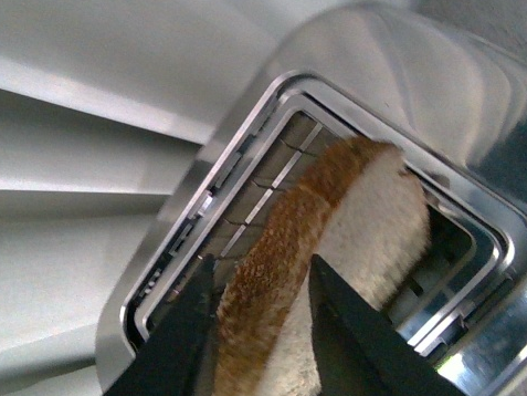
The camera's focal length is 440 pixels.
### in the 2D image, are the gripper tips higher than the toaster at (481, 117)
no

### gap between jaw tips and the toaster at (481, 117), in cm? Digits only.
10.9

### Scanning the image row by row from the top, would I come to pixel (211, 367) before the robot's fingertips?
no

